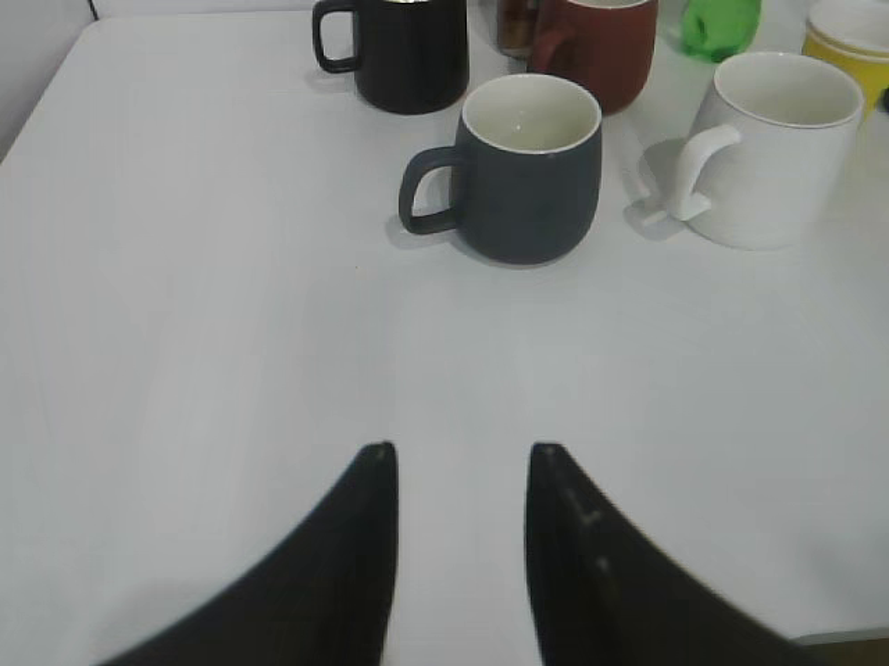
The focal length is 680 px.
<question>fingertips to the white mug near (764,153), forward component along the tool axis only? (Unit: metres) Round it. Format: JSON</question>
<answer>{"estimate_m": 0.28}</answer>
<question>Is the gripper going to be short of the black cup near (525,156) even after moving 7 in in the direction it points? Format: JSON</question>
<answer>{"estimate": true}</answer>
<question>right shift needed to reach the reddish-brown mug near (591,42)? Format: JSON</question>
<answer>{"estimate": true}</answer>
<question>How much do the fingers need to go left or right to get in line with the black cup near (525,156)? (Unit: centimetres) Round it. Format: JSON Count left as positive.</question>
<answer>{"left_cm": -4}</answer>
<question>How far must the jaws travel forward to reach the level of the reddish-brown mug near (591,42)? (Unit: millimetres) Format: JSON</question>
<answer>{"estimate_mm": 406}</answer>
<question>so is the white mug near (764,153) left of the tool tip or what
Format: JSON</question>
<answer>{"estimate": false}</answer>
